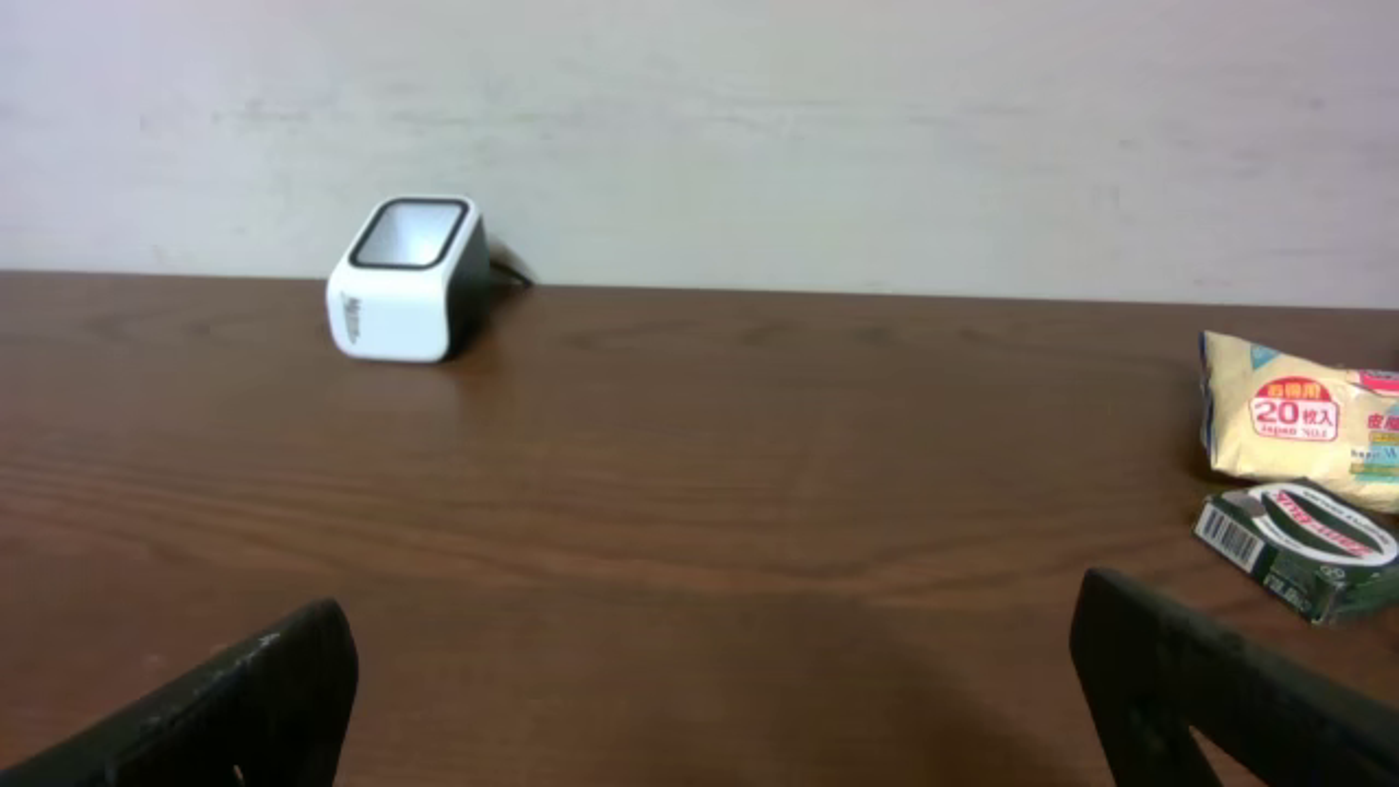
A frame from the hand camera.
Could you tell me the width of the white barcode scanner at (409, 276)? 11.6 centimeters
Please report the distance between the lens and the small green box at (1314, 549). 31.1 centimeters
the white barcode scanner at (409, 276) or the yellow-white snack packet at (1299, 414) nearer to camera The yellow-white snack packet
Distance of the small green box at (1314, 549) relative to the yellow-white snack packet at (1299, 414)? 9.3 centimeters
